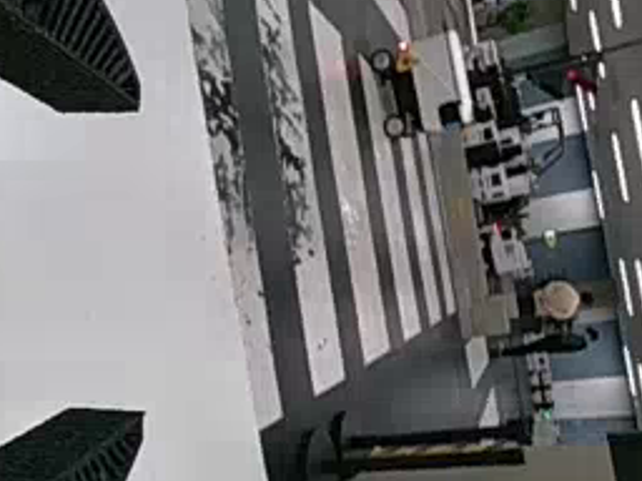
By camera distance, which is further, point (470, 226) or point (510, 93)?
point (510, 93)

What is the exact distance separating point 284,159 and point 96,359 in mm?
2288

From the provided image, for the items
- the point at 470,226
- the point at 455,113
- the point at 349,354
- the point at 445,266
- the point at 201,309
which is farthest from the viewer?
the point at 470,226

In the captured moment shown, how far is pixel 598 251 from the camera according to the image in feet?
44.179

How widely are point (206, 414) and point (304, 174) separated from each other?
2368 millimetres

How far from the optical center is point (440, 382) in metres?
4.921

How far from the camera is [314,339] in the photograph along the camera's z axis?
2.611m

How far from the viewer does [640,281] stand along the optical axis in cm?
960.9

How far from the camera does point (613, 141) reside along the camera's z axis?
32.717 feet

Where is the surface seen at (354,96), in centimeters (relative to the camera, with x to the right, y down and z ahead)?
(24.9, -104.0, 396.2)

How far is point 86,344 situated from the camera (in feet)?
1.428

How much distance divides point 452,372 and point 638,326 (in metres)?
7.070

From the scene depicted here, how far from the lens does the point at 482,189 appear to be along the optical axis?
9138mm

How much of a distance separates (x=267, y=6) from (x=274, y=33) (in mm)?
135

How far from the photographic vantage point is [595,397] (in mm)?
13318

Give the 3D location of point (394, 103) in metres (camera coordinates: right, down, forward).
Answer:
(0.689, -1.263, 5.057)

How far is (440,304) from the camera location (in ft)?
18.075

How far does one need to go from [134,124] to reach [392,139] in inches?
167.57

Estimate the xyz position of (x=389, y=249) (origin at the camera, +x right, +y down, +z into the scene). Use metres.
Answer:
(0.525, 0.069, 4.112)

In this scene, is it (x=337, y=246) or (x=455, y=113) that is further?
(x=455, y=113)

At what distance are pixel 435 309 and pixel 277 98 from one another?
10.278 ft

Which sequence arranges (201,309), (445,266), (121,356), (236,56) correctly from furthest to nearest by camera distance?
1. (445,266)
2. (236,56)
3. (201,309)
4. (121,356)

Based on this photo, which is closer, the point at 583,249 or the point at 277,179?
the point at 277,179
